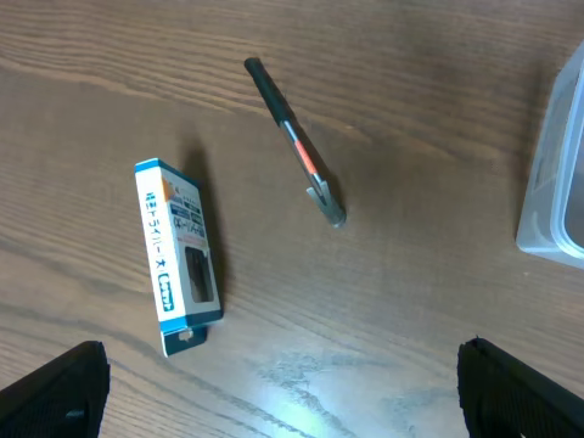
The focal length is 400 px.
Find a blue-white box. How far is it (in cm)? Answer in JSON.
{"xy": [177, 257], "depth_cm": 29.3}
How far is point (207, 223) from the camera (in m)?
0.37
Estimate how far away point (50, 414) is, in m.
0.07
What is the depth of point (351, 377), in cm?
33.1
